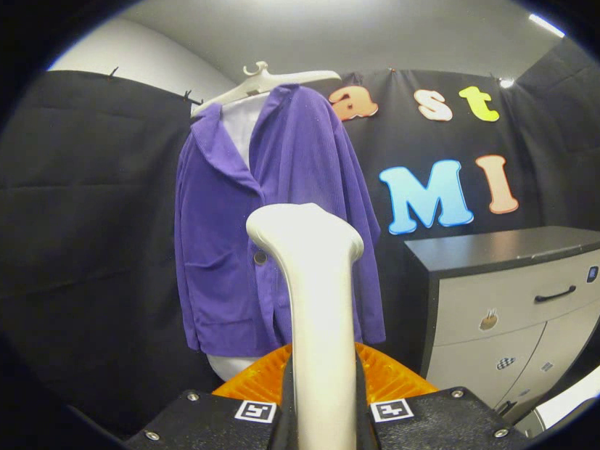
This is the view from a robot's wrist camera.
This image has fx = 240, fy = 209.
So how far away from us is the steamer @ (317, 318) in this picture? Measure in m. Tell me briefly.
Approximately 0.110 meters.

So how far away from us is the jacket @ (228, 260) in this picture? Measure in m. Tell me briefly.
Approximately 0.408 meters.

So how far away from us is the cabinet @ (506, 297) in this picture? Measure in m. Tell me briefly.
Approximately 0.258 meters.

